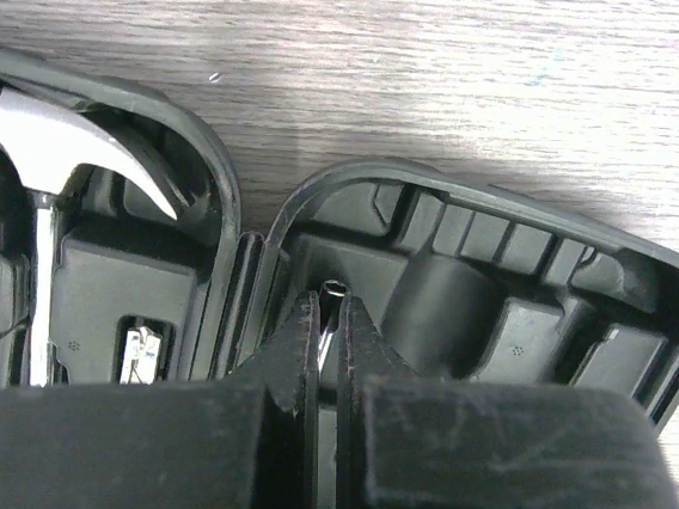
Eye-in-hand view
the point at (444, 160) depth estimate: 14.4 cm
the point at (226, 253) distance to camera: 13.1 cm
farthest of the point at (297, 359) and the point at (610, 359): the point at (610, 359)
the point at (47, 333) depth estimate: 13.5 cm
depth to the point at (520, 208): 13.2 cm
